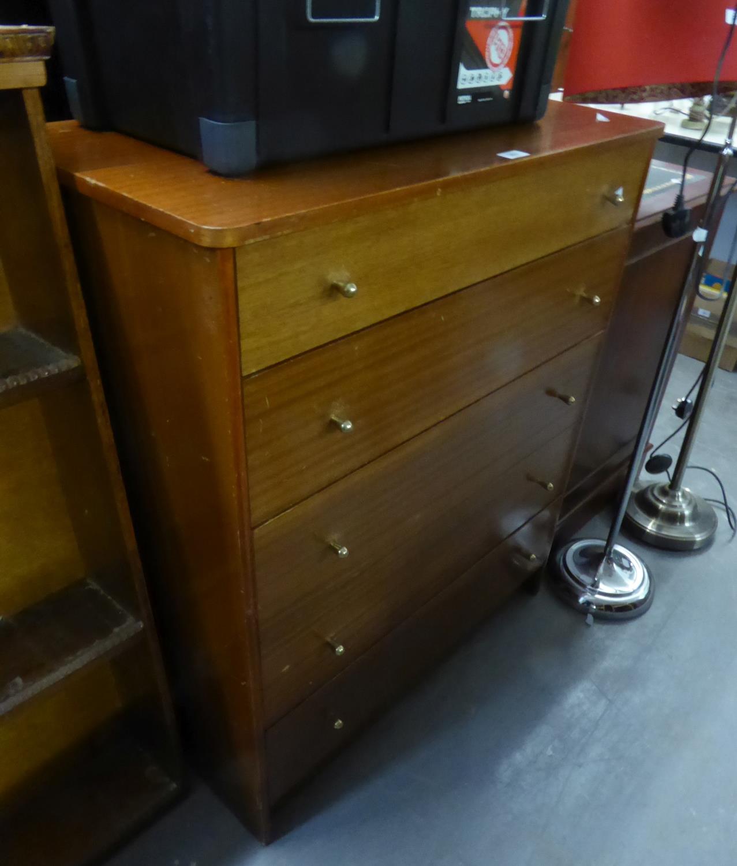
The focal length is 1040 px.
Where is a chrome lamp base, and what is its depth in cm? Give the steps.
Location: (602, 580)
Endpoints: (553, 560), (651, 600)
Apparent span = √((651 - 553)² + (600 - 560)²) = 106 px
Physical span ≈ 21.9 cm
Distance = focal length · physical span / apparent span = 1040 · 21.9 / 106 = 214.9 cm
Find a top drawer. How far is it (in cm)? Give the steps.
Location: (423, 249)
Endpoints: (242, 315), (648, 159)
Apparent span = √((648 - 242)² + (315 - 159)²) = 435 px
Physical span ≈ 54.8 cm
Distance = focal length · physical span / apparent span = 1040 · 54.8 / 435 = 131.0 cm
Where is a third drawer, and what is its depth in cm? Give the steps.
Location: (410, 526)
Endpoints: (261, 651), (599, 344)
Apparent span = √((599 - 261)² + (651 - 344)²) = 457 px
Physical span ≈ 69.0 cm
Distance = focal length · physical span / apparent span = 1040 · 69.0 / 457 = 157.0 cm
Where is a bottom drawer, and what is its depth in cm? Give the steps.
Location: (401, 656)
Endpoints: (268, 773), (557, 511)
Apparent span = √((557 - 268)² + (773 - 511)²) = 390 px
Physical span ≈ 66.1 cm
Distance = focal length · physical span / apparent span = 1040 · 66.1 / 390 = 176.3 cm
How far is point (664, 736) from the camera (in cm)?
189.2
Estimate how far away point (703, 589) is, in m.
2.21
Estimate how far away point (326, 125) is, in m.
1.29
